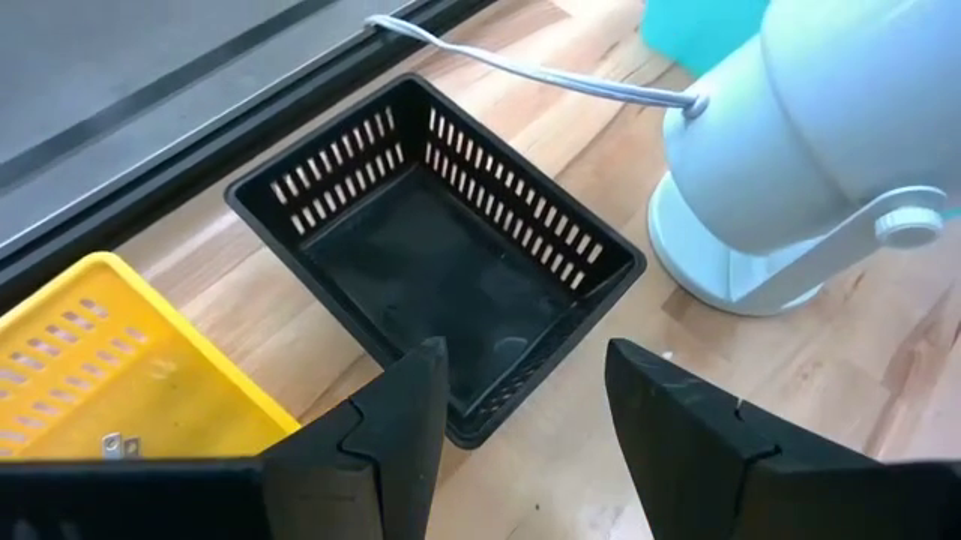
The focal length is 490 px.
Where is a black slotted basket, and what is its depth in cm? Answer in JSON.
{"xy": [437, 255], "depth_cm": 26.6}
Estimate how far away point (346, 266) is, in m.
0.259
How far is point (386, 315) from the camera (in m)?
0.249
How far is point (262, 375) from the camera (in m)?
0.233
